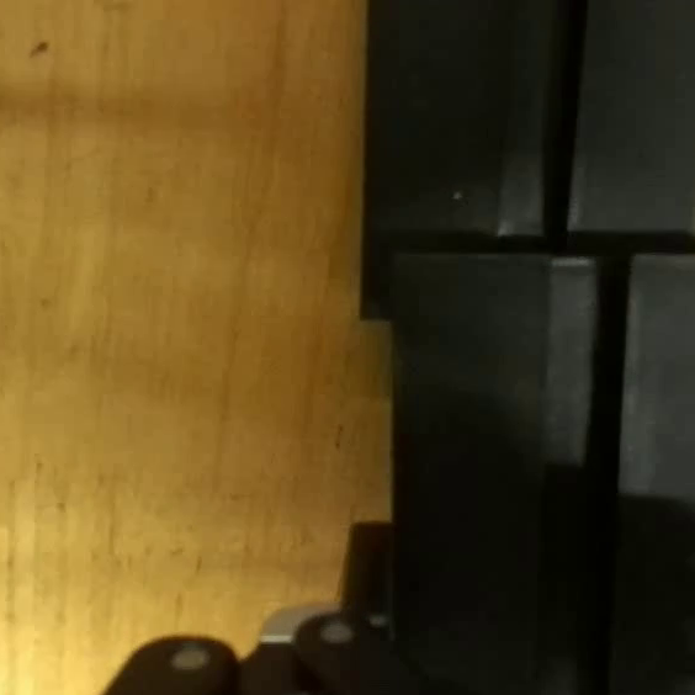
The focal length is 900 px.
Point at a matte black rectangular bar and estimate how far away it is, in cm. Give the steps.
Location: (462, 57)
Endpoints: (366, 156), (546, 159)
Apparent size = √((546 − 366)² + (159 − 156)²) = 180 px
True size ≈ 3.0 cm
Distance = focal length × true size ÷ apparent size = 900 × 3.0 ÷ 180 = 15.0 cm
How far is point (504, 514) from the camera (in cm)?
14.5
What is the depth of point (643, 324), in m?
0.139
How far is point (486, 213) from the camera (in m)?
0.153
